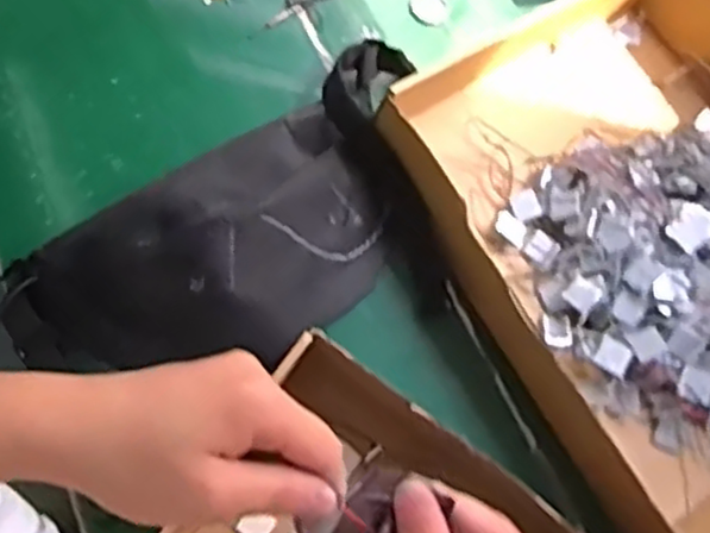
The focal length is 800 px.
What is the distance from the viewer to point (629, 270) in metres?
0.615

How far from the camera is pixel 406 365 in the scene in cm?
62.3

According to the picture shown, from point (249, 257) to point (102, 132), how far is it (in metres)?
0.177

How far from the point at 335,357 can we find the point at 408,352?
0.329ft

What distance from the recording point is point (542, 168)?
0.661m

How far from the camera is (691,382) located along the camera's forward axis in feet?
1.991

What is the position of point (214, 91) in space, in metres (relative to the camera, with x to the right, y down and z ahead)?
(-0.116, -0.145, 0.646)

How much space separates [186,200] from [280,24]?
0.722ft

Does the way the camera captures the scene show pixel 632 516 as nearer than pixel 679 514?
Yes

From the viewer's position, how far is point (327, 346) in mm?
536

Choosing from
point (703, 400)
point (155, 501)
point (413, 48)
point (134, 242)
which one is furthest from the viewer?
point (413, 48)

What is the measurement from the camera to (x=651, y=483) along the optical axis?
0.622 m

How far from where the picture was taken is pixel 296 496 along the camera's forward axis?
322 mm

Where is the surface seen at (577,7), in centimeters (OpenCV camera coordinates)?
(17.4, -20.6, 64.6)

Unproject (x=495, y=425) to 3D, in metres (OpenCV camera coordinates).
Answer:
(0.096, 0.110, 0.622)

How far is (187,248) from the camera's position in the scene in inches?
20.97

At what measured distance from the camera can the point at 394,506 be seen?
328mm

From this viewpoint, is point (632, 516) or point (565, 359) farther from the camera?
point (565, 359)

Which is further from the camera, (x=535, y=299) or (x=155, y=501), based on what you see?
(x=535, y=299)

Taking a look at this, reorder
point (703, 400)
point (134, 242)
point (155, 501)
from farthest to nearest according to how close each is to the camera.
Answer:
point (703, 400), point (134, 242), point (155, 501)

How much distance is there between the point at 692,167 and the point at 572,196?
95mm

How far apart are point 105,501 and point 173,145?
1.253ft

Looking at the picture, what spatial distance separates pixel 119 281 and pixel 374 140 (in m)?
0.241
